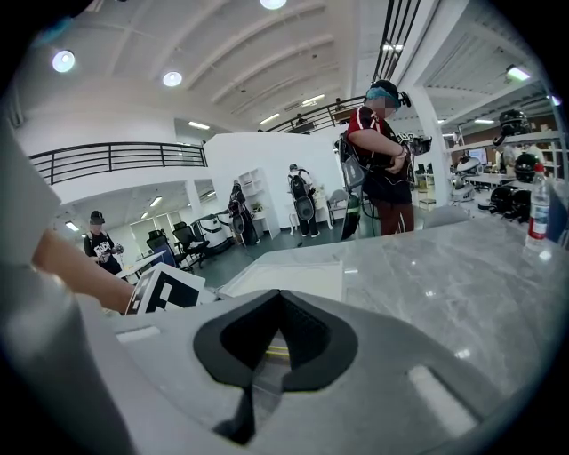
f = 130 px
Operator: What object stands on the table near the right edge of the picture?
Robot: It is a clear plastic bottle with a red and white label.
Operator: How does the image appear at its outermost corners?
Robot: The corners are dark, as in a view through a wide-angle lens.
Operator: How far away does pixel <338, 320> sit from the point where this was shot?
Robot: About 0.06 metres
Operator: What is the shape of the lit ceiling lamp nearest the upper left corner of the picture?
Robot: Round
